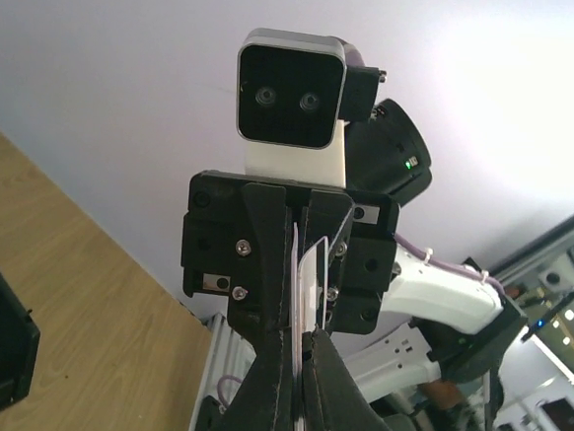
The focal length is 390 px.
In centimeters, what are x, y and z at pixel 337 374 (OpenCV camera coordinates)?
(0.9, 2.8, 6.9)

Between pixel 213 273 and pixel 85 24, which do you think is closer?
pixel 213 273

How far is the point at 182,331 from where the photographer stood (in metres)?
0.667

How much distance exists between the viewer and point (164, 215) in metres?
0.703

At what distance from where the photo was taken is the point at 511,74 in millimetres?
627

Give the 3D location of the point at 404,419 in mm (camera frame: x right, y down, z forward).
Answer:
(324, 562, 1049)

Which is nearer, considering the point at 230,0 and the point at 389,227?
the point at 389,227

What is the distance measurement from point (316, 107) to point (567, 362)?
4749 mm

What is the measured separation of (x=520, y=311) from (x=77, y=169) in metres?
0.684

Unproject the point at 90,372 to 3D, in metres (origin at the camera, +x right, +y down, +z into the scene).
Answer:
(-0.237, 0.189, 0.467)

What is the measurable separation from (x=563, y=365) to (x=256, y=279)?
461.2 cm

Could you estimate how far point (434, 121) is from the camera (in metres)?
0.657

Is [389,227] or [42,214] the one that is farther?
[42,214]

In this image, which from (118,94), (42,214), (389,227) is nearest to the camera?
(389,227)

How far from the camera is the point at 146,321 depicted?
23.97 inches

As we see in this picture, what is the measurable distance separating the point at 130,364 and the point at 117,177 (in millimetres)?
316

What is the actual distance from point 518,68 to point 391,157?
536 millimetres

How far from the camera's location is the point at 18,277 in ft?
1.534

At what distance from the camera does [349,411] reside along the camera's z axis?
5.7 cm

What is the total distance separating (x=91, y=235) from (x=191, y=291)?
1.658 feet

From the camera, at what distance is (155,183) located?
0.681 meters

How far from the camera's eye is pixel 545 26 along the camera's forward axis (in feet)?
1.963

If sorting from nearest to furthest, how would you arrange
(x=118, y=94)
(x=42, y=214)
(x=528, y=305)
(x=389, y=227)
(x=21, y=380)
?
(x=389, y=227) < (x=21, y=380) < (x=42, y=214) < (x=118, y=94) < (x=528, y=305)
